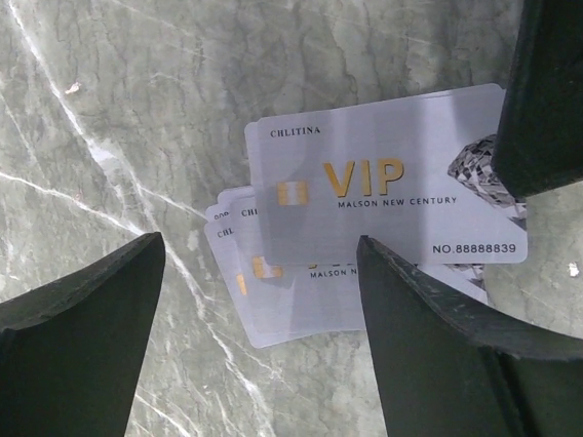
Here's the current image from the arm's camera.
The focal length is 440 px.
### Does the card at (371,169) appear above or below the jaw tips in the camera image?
Above

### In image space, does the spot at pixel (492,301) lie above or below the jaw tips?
Below

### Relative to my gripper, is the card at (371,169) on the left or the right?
Right

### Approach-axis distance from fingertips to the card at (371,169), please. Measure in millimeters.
22 mm

